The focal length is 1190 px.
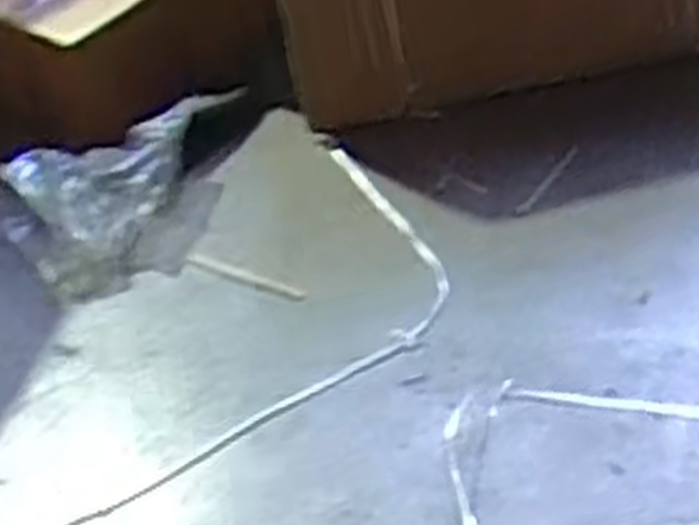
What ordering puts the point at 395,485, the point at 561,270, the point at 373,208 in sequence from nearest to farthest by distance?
the point at 395,485, the point at 561,270, the point at 373,208

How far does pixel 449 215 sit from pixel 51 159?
1.289 feet

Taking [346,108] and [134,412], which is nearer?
[134,412]

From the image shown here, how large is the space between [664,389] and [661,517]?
0.117 metres

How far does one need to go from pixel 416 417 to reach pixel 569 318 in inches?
6.74

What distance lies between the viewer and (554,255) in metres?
1.126

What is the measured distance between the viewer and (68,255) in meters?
1.230

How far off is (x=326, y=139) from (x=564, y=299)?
0.314 metres

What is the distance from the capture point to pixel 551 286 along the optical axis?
43.20 inches

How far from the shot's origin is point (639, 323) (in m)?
1.062

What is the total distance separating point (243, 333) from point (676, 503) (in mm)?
444

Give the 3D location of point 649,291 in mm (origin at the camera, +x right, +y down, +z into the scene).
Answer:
(276, 26, 1080)

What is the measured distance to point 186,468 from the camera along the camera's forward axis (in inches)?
40.77

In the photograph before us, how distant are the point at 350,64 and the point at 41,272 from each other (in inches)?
14.97

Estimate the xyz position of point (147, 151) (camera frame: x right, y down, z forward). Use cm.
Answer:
(-19.0, -10.5, 116.0)

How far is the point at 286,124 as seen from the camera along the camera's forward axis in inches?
49.46

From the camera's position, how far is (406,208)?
1.152 meters

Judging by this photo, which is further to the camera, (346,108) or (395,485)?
(346,108)

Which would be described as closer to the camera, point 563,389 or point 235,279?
point 563,389

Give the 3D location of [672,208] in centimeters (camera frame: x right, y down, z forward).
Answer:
(31.4, -5.3, 113.9)

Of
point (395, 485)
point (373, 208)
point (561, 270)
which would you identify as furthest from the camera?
point (373, 208)

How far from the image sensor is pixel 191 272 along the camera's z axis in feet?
3.899

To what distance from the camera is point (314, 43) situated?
1101 millimetres
